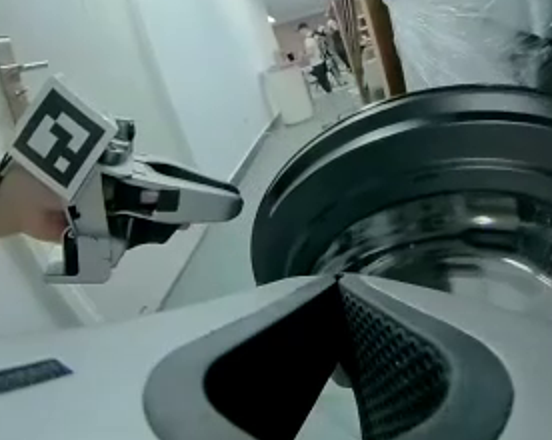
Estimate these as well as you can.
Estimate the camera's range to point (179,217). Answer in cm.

The distance between the lens and point (179,217) is 26.0 cm.

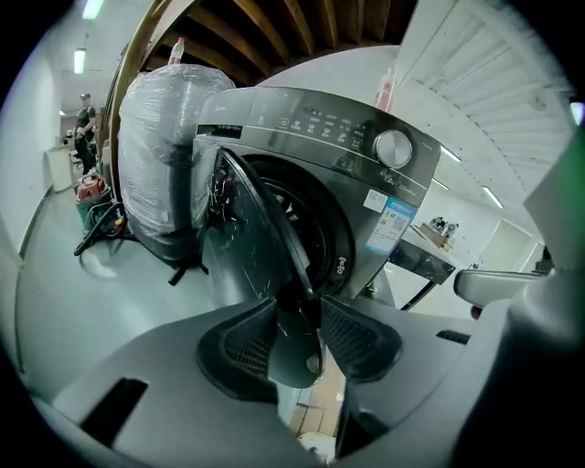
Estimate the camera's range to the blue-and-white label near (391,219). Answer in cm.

The distance between the lens and the blue-and-white label near (391,219) is 23.7 cm.

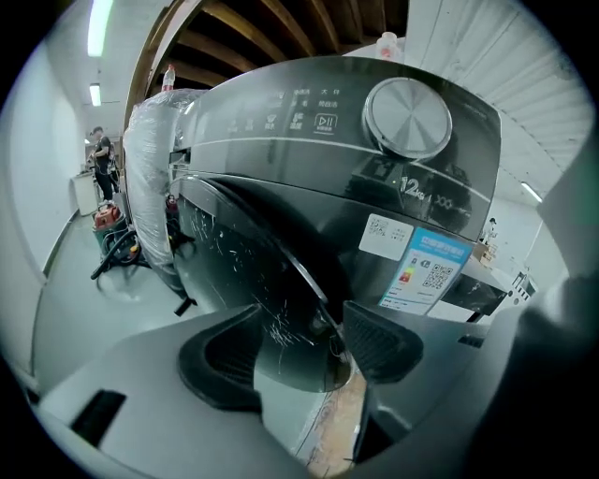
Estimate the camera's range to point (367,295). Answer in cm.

The distance between the lens and point (367,295) is 13.3 cm.

